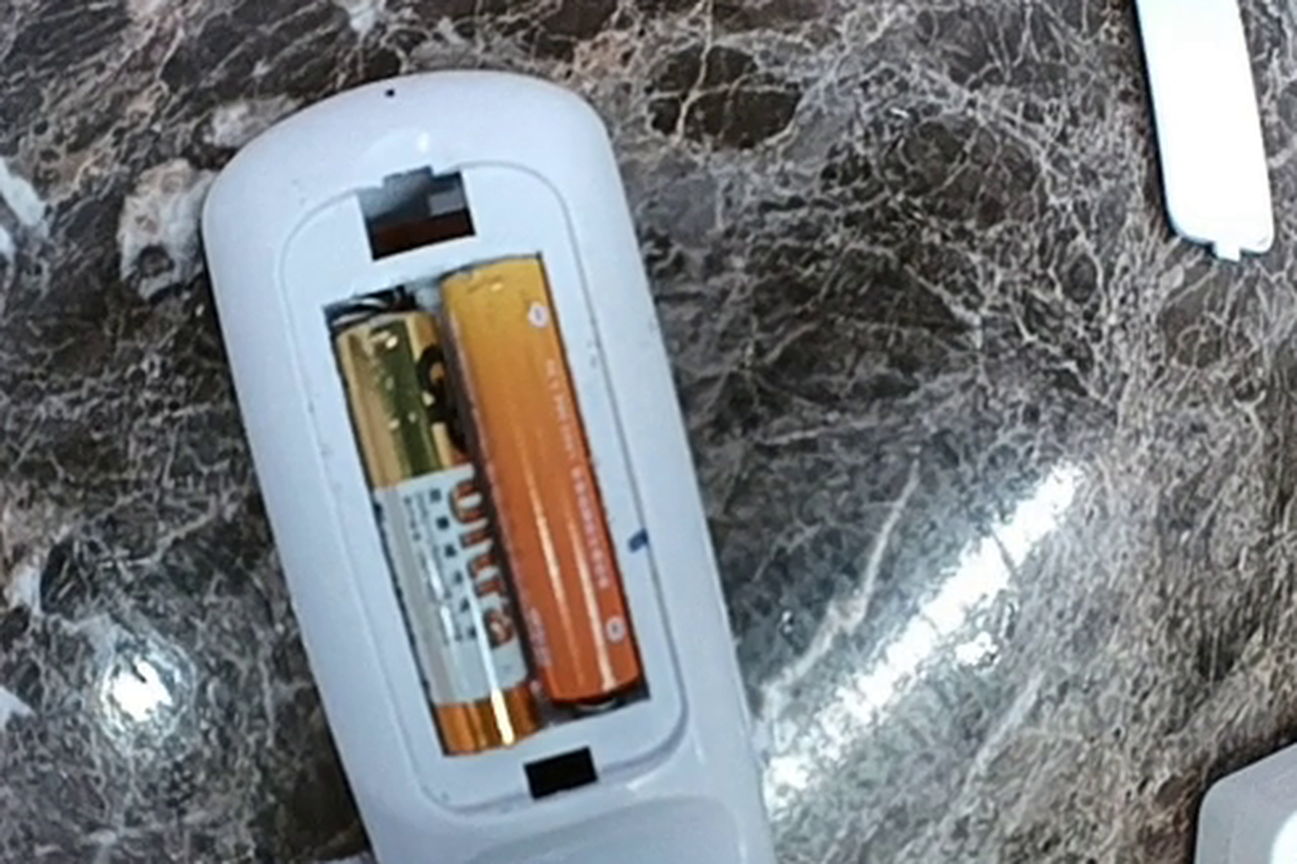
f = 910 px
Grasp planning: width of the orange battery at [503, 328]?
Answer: Approximately 10 millimetres.
